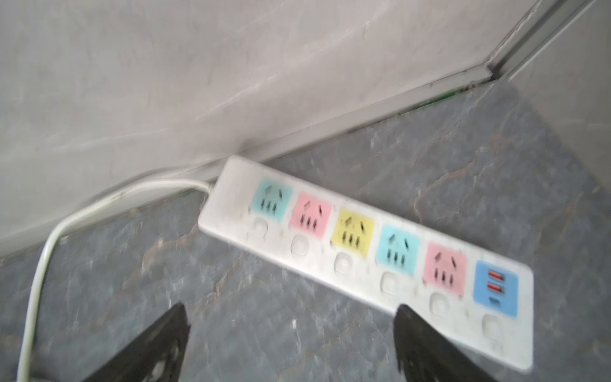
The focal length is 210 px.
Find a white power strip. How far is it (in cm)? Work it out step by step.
Pixel: (389, 261)
Opposite edges: (215, 184), (532, 322)
Apparent size = √((532 - 215)² + (322 - 184)²) = 346 px
Physical size ≈ 30.2 cm
Depth = focal length × physical size / apparent size = 210 × 30.2 / 346 = 18.3 cm
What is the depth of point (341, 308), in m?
0.21
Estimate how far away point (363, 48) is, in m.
0.21
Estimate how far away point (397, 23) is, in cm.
19.7
